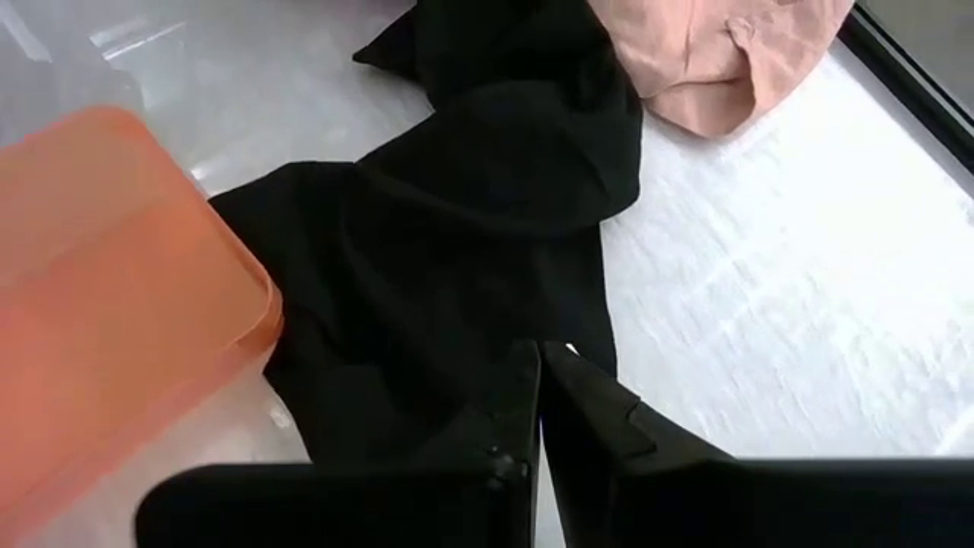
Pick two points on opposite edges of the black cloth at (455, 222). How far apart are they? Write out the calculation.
Real size ≈ 20.8 cm
Edge pixels: (274, 279), (639, 165)
Apparent size = sqrt((639 - 274)^2 + (279 - 165)^2) = 382 px
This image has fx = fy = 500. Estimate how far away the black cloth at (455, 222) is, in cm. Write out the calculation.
Distance = focal length * real size / apparent size = 500 * 20.8 / 382 = 27.2 cm
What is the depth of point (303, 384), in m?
0.24
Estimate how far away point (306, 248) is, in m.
0.25
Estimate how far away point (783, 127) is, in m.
0.36
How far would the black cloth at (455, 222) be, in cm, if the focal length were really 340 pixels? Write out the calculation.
Distance = focal length * real size / apparent size = 340 * 20.8 / 382 = 18.5 cm
